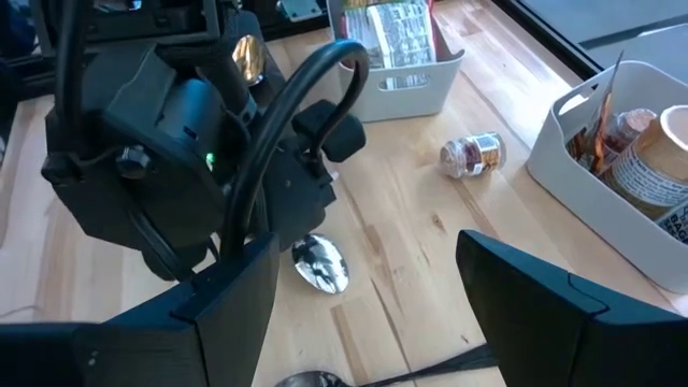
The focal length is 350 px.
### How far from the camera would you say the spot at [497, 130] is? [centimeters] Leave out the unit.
41.2

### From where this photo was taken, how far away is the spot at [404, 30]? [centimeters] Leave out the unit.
38.0

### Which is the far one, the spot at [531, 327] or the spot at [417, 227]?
spot at [417, 227]

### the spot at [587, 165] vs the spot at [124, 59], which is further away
spot at [587, 165]

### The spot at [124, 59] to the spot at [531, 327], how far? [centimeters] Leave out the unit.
16.5

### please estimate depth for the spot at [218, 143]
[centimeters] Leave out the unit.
15.8

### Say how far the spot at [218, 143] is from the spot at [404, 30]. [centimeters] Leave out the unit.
29.8

